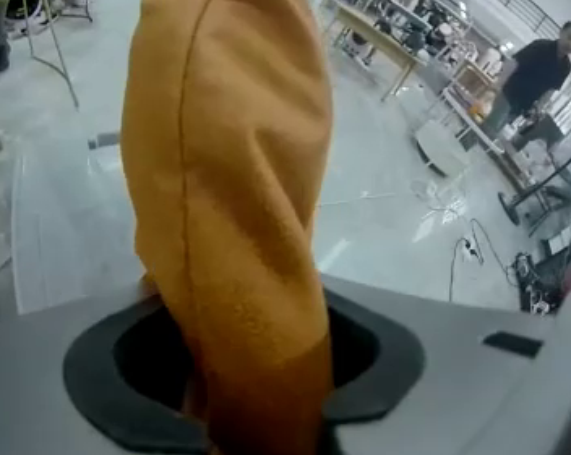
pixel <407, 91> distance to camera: 2.41 metres.
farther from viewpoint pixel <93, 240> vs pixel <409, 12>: Pixel <409, 12>.
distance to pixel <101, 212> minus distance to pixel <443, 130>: -1.05 metres.
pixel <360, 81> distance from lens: 1.87 metres.
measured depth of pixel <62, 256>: 0.46 metres.
